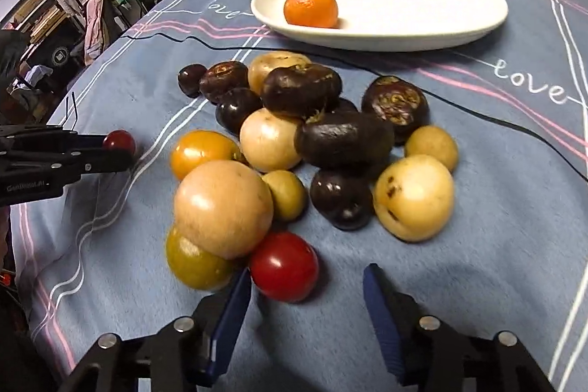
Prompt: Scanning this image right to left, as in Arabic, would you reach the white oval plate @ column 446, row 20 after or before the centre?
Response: before

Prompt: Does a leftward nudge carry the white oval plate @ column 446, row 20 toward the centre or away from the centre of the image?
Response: toward the centre

